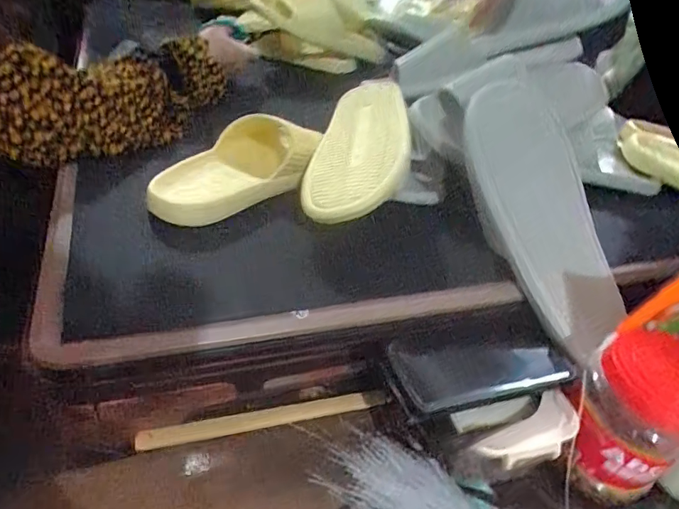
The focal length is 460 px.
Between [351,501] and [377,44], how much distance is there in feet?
2.762

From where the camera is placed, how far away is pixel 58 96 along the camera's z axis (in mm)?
433

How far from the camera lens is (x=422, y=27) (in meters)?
1.049

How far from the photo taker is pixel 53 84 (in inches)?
16.78

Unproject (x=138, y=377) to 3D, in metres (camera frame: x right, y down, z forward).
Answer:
(-0.148, 0.090, 0.338)

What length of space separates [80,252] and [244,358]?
0.204 m

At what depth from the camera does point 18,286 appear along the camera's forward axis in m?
0.594

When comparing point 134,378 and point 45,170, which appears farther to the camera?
point 45,170

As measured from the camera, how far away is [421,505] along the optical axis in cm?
36.8

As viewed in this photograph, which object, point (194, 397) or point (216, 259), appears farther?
point (216, 259)

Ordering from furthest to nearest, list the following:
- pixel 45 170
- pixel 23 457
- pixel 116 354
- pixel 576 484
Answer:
1. pixel 45 170
2. pixel 576 484
3. pixel 23 457
4. pixel 116 354

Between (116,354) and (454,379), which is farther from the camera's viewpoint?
(454,379)

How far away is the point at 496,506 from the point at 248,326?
0.819 ft

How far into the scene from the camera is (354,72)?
0.837 meters

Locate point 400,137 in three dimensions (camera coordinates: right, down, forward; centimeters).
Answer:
(5.9, -11.3, 44.5)

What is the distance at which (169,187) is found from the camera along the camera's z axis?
438 mm

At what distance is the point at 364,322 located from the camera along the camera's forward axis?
1.290 ft

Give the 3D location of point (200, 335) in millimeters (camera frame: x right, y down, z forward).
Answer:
(-102, 59, 338)

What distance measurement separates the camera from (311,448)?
1.307 ft

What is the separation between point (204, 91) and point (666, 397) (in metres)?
0.609

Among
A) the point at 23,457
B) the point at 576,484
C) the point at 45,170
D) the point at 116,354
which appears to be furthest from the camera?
the point at 45,170

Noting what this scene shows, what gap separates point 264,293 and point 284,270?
3.4 centimetres

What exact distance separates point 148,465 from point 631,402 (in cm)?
38.9
